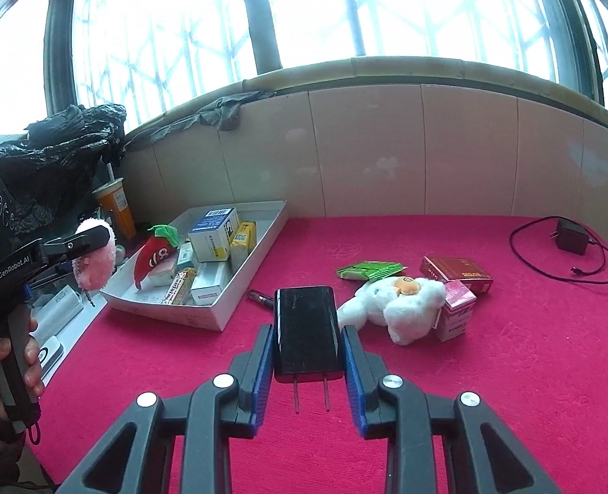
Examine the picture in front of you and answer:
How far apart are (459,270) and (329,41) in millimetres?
618

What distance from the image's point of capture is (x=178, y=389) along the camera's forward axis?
222mm

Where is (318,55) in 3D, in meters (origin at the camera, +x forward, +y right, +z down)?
(0.542, 0.035, -0.495)

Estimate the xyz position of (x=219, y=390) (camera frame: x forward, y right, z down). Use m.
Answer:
(0.070, -0.027, 0.044)

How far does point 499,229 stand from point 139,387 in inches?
23.51

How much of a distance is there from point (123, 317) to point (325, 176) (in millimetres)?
433

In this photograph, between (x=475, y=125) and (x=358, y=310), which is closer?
(x=358, y=310)

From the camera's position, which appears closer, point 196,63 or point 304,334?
point 304,334

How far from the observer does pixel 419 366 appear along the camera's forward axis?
0.684ft

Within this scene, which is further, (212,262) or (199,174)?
(199,174)

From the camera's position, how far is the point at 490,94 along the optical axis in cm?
31.8

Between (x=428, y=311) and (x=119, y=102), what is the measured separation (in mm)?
1140

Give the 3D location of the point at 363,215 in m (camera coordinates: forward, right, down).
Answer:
(0.504, 0.115, -0.061)

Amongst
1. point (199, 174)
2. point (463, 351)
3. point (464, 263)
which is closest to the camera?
point (463, 351)

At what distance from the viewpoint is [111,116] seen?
0.47m

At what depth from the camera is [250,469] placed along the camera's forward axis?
0.15 meters

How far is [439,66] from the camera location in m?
0.35

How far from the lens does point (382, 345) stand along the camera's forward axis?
0.24 metres

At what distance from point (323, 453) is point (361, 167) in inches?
17.25

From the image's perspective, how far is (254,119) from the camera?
1.496 ft

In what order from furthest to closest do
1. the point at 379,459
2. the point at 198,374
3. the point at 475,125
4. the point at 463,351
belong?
1. the point at 475,125
2. the point at 198,374
3. the point at 463,351
4. the point at 379,459

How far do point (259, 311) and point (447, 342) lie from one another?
22.0 cm

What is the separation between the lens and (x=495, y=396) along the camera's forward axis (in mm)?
154
